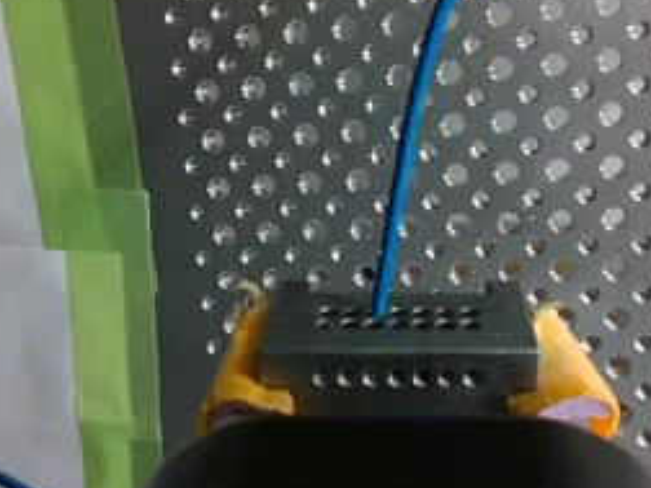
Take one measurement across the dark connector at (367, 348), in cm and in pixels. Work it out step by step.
Actual size ≈ 4.3 cm
Edge pixels: (262, 348), (536, 348)
Apparent size = 536 - 262 = 274 px
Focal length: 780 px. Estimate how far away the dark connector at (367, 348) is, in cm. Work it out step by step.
Depth = focal length · actual size / apparent size = 780 · 4.3 / 274 = 12.2 cm
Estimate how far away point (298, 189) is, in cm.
32.0
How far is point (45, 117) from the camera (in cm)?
33.3
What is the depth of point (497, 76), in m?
0.300
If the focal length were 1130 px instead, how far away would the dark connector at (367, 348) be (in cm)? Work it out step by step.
Depth = focal length · actual size / apparent size = 1130 · 4.3 / 274 = 17.7 cm
